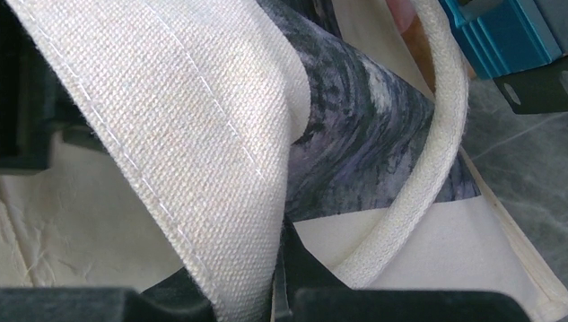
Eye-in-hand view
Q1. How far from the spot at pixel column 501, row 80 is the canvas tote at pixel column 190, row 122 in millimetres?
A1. 144

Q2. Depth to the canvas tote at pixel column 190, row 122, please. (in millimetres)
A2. 75

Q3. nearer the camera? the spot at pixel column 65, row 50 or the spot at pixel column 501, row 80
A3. spot at pixel column 65, row 50

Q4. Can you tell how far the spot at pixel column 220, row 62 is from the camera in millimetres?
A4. 83

